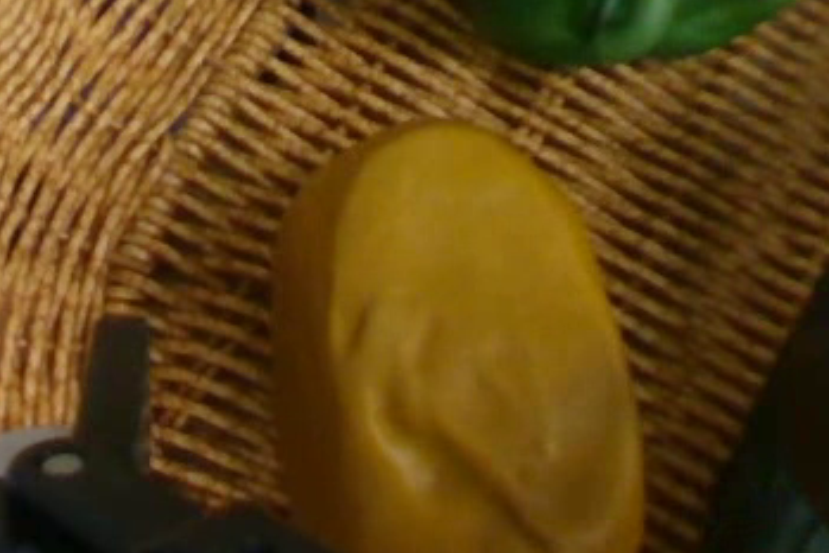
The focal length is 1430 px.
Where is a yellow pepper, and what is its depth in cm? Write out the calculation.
Position in the image: (450, 364)
Edges: (277, 364), (621, 347)
Size in the image = √((621 − 277)² + (364 − 347)²) = 344 px
Real size ≈ 5.5 cm
Depth = focal length × real size ÷ size in the image = 1430 × 5.5 ÷ 344 = 22.9 cm
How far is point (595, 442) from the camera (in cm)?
21.3
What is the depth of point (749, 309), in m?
0.276
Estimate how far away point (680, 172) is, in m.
0.288
